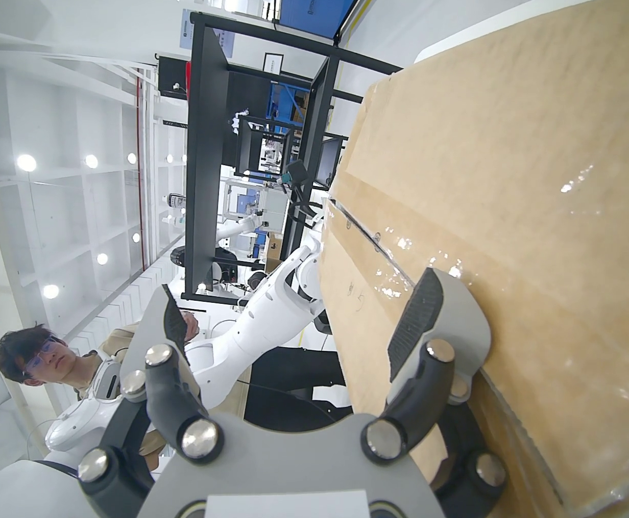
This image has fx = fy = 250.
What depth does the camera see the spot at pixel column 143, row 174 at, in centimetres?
The distance between the camera and the spot at pixel column 143, row 174 comes out to 428.3 cm.
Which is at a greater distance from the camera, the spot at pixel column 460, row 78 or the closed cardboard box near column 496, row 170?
Measured from the camera, the farther of the spot at pixel column 460, row 78 and the closed cardboard box near column 496, row 170 is the spot at pixel column 460, row 78.
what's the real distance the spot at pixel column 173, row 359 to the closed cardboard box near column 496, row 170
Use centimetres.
From the spot at pixel column 173, row 359 to the closed cardboard box near column 496, row 170 it is 14.7 cm.
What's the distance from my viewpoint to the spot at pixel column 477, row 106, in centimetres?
The scene depth at the spot at pixel column 477, row 106 is 12.2 cm.
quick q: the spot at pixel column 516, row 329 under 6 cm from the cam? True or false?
false
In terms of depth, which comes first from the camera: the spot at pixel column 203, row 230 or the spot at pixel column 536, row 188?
Checking the spot at pixel column 203, row 230 against the spot at pixel column 536, row 188, the one with less depth is the spot at pixel column 536, row 188.
